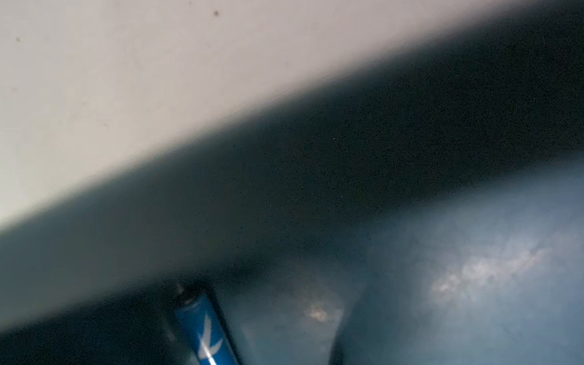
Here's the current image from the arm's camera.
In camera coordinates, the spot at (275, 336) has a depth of 9.9 centimeters.
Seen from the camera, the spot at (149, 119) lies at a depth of 8.4 centimeters.
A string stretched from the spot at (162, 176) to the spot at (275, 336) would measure 5.6 centimeters.
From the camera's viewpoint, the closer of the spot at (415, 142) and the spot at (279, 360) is the spot at (415, 142).
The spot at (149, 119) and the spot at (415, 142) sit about 6.4 centimeters from each other.
